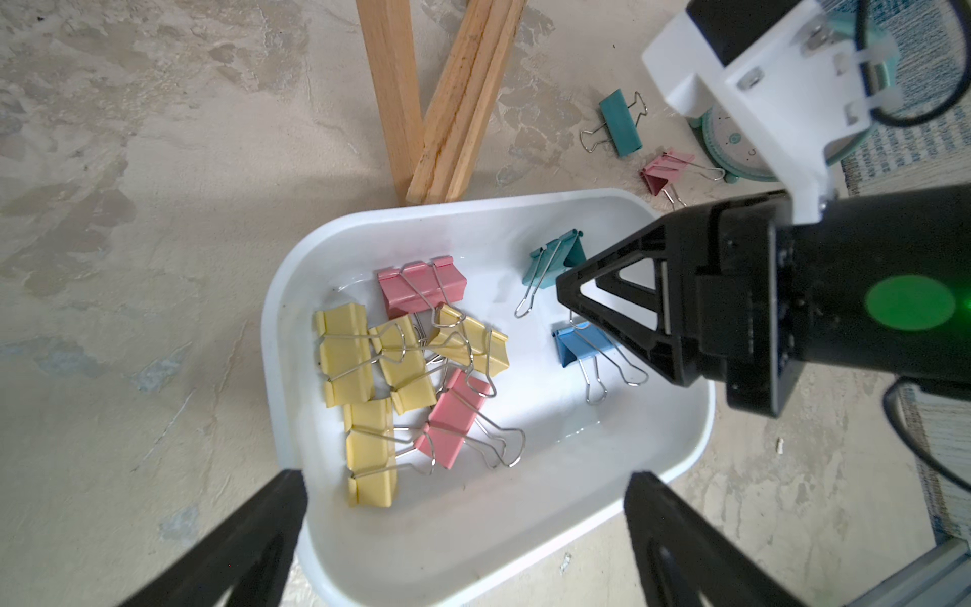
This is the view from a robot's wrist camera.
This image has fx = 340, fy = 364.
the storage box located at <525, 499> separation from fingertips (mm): 125
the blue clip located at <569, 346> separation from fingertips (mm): 165
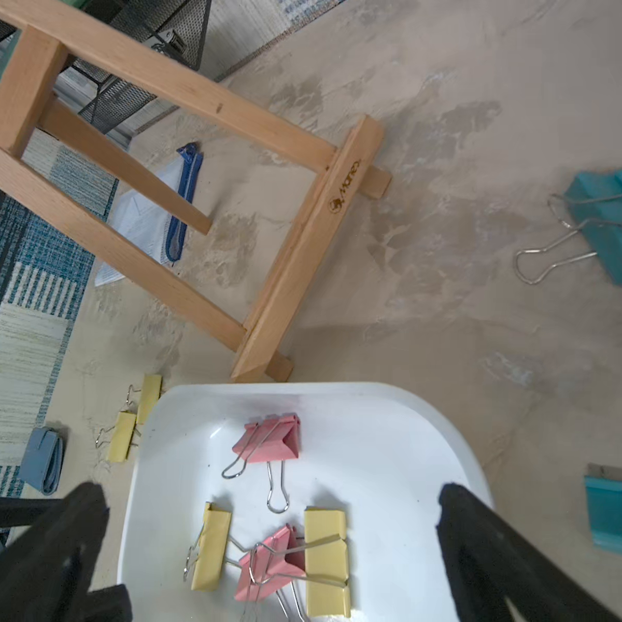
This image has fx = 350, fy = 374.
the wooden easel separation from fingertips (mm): 173
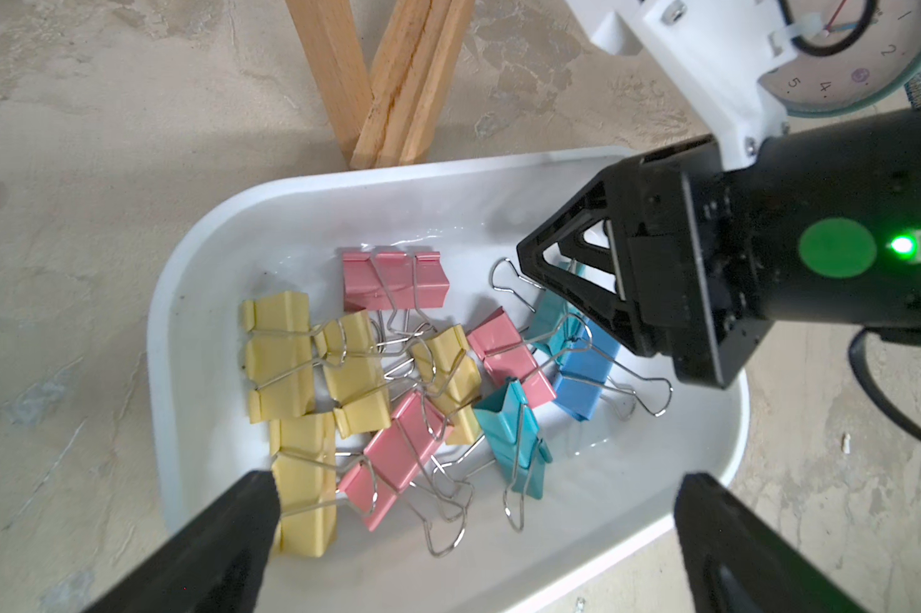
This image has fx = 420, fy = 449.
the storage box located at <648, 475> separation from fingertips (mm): 154
